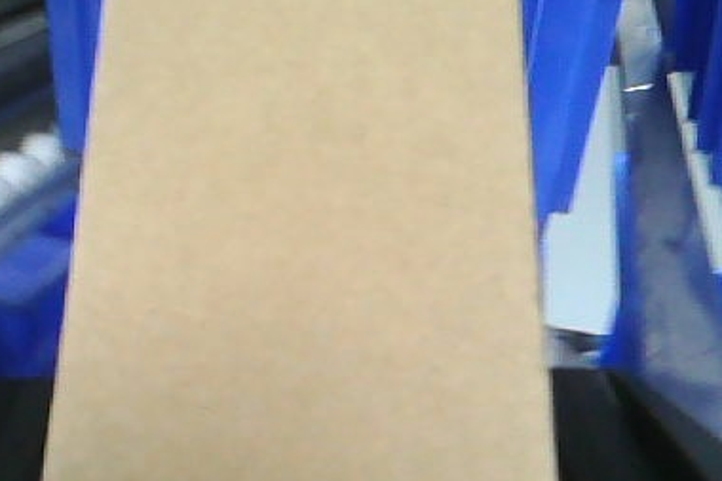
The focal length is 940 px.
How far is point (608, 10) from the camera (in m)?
0.47
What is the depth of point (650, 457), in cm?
9.4
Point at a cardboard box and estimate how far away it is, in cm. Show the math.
Location: (310, 173)
Edges: (80, 209), (532, 209)
Size in pixels = 532 − 80 = 452 px
True size ≈ 4.5 cm
Depth = focal length × true size ÷ size in pixels = 940 × 4.5 ÷ 452 = 9.4 cm
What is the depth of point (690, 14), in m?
0.72
